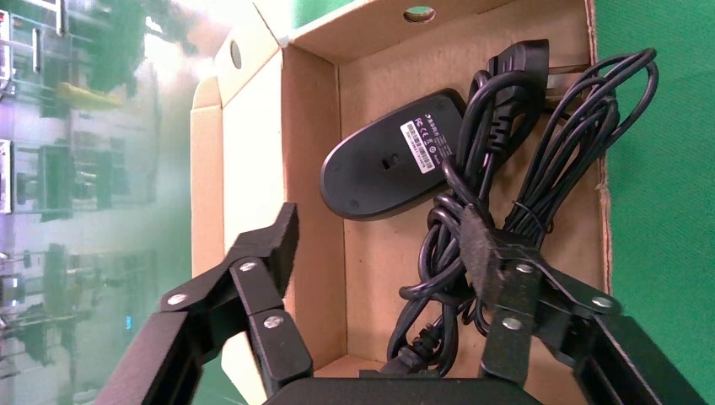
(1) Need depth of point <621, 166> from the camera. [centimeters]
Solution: 17.8
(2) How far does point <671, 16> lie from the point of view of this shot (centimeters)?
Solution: 16.5
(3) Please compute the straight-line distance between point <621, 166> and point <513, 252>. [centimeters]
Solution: 9.8
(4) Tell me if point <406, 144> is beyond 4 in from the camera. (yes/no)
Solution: Yes.
